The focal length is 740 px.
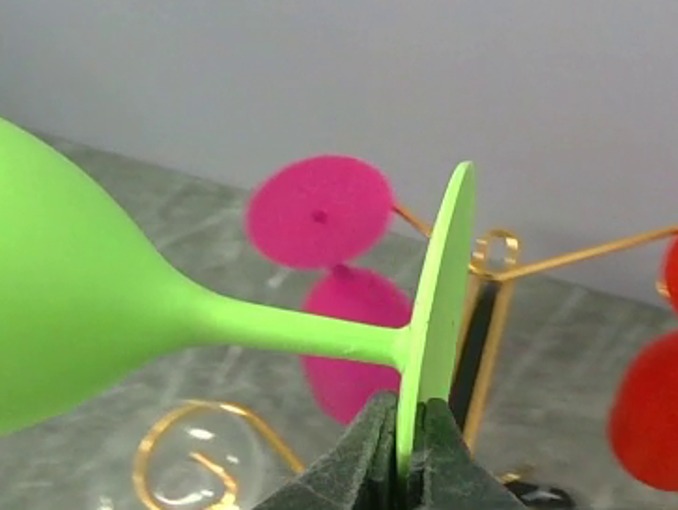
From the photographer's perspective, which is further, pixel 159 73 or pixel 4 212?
pixel 159 73

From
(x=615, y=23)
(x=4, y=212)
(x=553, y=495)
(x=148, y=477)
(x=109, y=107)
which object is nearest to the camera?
(x=4, y=212)

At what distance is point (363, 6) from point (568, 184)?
200mm

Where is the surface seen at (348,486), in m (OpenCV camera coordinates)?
(0.001, 0.030, 0.093)

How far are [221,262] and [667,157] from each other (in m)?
0.43

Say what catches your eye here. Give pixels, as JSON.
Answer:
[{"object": "gold wire", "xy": [142, 462]}]

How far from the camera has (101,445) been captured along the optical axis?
0.64 metres

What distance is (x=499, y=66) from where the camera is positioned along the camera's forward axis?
0.51 metres

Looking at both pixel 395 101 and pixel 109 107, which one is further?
pixel 109 107

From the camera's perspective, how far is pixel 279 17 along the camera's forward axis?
0.57m

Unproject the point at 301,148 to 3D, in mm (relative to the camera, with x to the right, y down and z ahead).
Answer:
(-32, -95, 689)

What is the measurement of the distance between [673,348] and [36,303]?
0.34m

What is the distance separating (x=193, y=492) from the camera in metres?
0.30

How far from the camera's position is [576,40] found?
458 millimetres

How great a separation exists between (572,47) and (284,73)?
24.7 cm

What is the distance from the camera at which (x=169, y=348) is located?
15.3 centimetres

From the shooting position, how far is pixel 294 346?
0.15m

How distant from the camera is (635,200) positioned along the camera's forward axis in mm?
539
